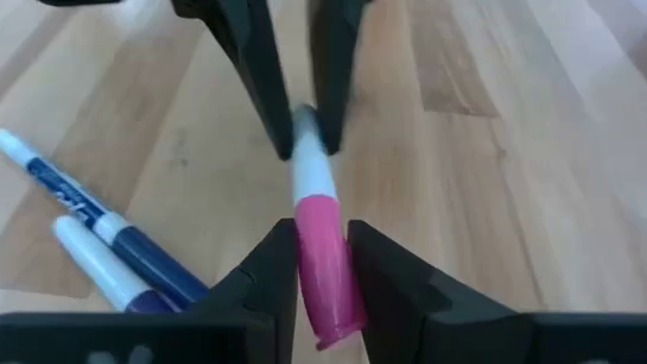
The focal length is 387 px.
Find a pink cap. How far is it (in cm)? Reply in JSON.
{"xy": [319, 236], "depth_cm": 9.5}
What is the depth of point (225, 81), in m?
0.21
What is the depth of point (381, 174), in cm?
17.3
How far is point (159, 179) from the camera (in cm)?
16.9
